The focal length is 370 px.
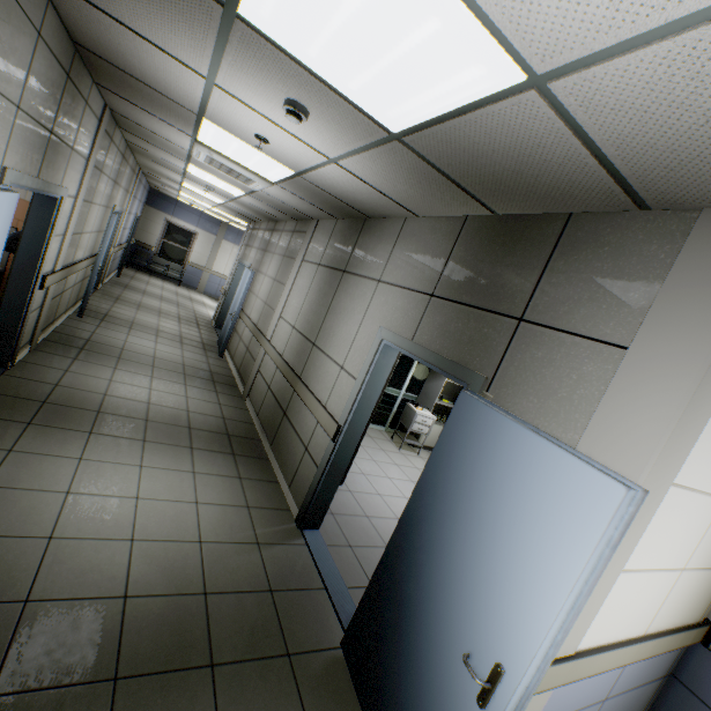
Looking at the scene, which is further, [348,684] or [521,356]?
[348,684]

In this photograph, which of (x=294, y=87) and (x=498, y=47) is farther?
(x=294, y=87)

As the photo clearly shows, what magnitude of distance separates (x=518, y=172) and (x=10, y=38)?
3014mm

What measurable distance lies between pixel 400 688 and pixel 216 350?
306 inches

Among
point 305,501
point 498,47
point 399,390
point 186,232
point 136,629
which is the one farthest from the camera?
point 186,232

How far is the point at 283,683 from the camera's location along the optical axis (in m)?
2.26

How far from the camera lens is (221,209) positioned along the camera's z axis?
11.2m

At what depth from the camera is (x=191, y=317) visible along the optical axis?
11.0 metres

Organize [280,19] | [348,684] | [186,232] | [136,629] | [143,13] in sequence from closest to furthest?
[280,19] < [143,13] < [136,629] < [348,684] < [186,232]

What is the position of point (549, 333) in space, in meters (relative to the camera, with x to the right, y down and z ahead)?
(1.11, -0.13, 2.12)

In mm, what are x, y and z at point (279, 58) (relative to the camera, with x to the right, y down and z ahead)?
(-398, -1544, 1921)

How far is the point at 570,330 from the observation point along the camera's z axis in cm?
203

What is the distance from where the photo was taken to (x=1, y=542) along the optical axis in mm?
2371

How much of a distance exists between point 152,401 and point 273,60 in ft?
14.5

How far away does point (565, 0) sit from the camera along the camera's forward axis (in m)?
1.03

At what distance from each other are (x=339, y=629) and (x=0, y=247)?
12.3 feet

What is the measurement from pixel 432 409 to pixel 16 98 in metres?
7.86

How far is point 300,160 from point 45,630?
3763mm

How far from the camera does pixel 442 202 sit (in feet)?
9.64

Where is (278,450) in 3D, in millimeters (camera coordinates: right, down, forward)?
(-996, 1216, 4745)

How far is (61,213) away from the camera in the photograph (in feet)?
13.7

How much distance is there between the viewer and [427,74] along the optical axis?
1.57 m

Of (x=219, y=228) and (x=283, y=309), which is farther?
(x=219, y=228)
